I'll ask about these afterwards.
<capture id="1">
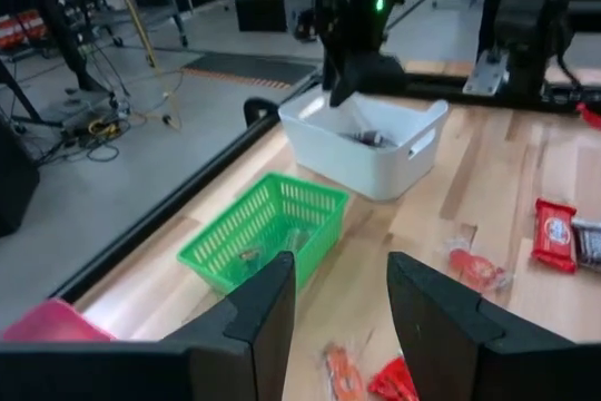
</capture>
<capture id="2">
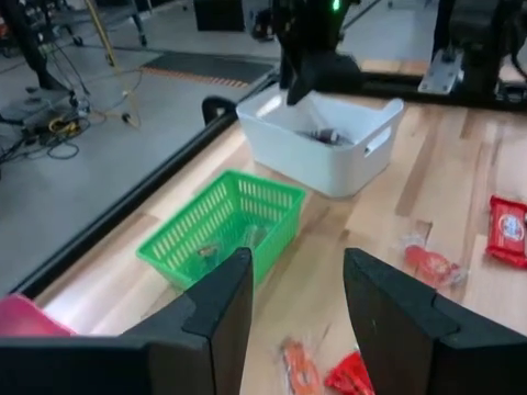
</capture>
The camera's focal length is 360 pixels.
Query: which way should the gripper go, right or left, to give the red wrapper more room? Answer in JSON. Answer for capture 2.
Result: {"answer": "left"}
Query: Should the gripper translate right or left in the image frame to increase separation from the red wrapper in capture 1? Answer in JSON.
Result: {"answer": "left"}
